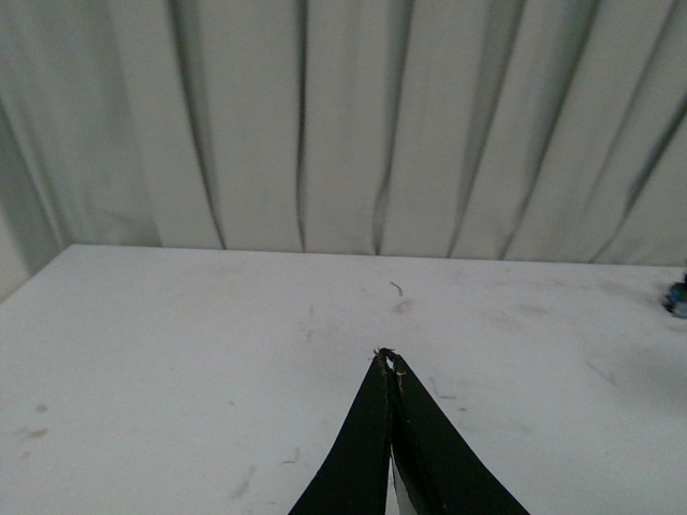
<question>Estimate the distance between the camera and the spot at (564, 395).</question>
<answer>44.9 centimetres</answer>
<question>Estimate the distance between the camera and the spot at (617, 231).</question>
<answer>63.0 centimetres</answer>
<question>Estimate the distance between the camera and the spot at (479, 423).</question>
<answer>41.4 centimetres</answer>
<question>Estimate the distance between the camera and the spot at (585, 77).</question>
<answer>48.0 centimetres</answer>
<question>Estimate the distance between the camera and the spot at (185, 58).</question>
<answer>50.0 centimetres</answer>
